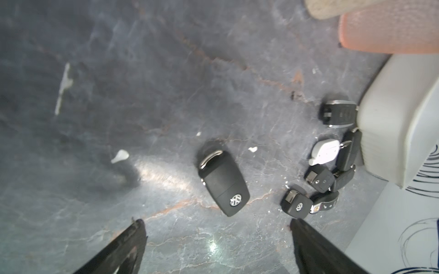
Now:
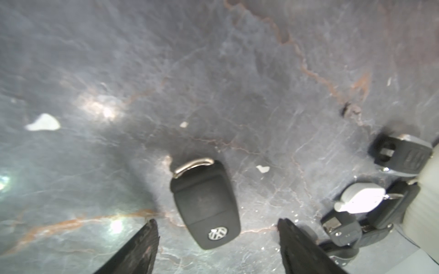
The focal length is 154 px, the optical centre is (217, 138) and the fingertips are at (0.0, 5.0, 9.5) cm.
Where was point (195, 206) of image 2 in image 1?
[218, 183]
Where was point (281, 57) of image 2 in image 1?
[245, 77]
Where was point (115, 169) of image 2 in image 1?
[162, 175]
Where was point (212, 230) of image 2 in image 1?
[231, 199]
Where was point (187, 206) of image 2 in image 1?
[213, 185]
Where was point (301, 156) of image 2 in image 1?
[274, 133]
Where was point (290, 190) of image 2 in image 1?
[275, 160]
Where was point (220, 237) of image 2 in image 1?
[237, 202]
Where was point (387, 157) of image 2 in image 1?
[329, 118]
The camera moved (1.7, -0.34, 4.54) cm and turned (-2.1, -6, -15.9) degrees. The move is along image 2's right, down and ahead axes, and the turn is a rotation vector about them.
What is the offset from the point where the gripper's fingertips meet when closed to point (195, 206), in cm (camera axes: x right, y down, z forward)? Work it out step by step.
Match in image 1: (218, 183)
Lens distortion: small
Corrected for the turn = (218, 183) rotated by (2.1, 6, 15.9) degrees = (222, 178)
Parallax in y = 178 - 206 = -28 px
Pixels from centre = 178 - 138 = 40 px
Depth = (focal length × move down - pixels from centre × move ahead) / parallax = (154 × (-0.34) - 40 × 4.54) / (-28) = (-52.36 - 181.6) / (-28) = -233.96 / (-28) = 8.4 cm
Right of the camera ≈ -1.2 cm
Down from the camera ≈ 3.5 cm
From the fingertips = (right, down, depth) - fingertips = (-1.2, 3.5, 8.4) - (0.0, 5.0, 9.5) = (-1.2, -1.5, -1.1) cm
Would closing now pinch that exact spot? no
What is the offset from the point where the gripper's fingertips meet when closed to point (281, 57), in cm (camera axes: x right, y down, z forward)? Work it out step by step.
Match in image 1: (245, 77)
Lens distortion: small, but non-square pixels can throw off triangulation
Depth by eye ≈ 7.8 cm
Right of the camera ≈ 3.3 cm
Down from the camera ≈ -3.9 cm
From the fingertips = (right, down, depth) - fingertips = (3.3, -3.9, 7.8) - (0.0, 5.0, 9.5) = (3.3, -8.9, -1.7) cm
Would closing now pinch that exact spot? no
